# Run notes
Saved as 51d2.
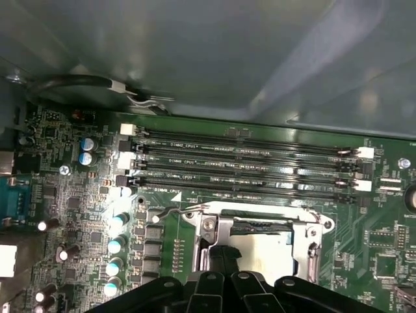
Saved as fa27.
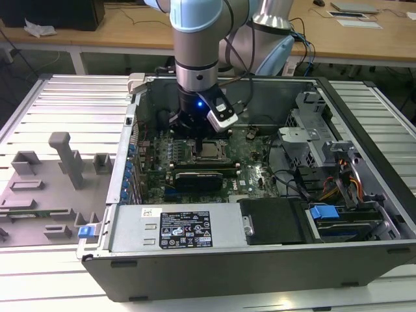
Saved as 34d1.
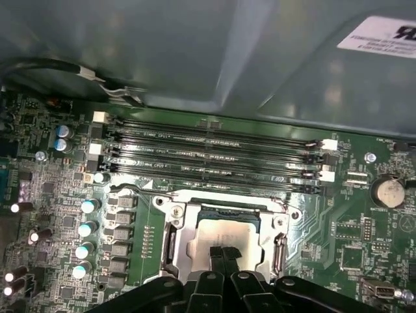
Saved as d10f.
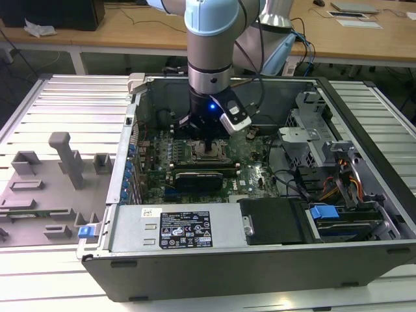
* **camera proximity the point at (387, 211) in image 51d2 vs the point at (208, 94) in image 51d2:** the point at (208, 94) in image 51d2
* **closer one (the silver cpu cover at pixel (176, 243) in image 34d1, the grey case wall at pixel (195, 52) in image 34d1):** the grey case wall
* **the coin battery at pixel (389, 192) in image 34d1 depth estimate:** 17.9 centimeters
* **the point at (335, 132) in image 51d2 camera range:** 17.5 centimeters
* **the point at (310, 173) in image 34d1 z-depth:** 17.5 centimeters
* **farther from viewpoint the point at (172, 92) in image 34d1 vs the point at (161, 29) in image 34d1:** the point at (172, 92) in image 34d1
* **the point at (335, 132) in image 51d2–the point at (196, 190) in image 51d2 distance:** 10.2 centimeters
